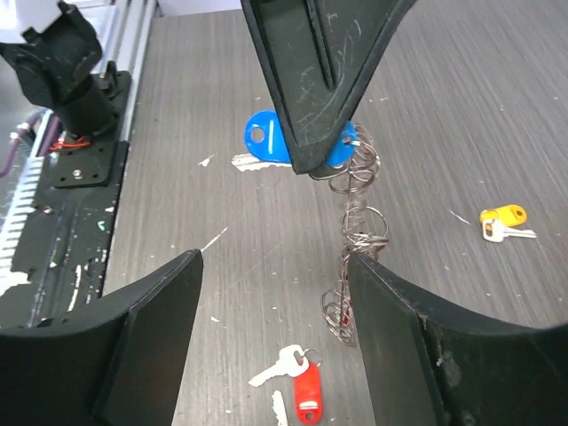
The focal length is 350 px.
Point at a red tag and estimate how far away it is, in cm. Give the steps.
Position in the image: (306, 383)
Edge pixels: (295, 394), (321, 392)
Span in pixels = sqrt((321 - 295)^2 + (394 - 392)^2) = 26 px
Actual span: about 2.2 cm
Depth = focal length * actual span / span in pixels = 350 * 2.2 / 26 = 29.6 cm
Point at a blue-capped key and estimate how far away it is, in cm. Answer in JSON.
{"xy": [264, 142], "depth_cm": 15.1}
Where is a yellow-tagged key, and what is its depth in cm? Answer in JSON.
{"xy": [511, 215], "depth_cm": 35.9}
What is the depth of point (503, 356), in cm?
4.9
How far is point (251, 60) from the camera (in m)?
0.51
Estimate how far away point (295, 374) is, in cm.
30.0
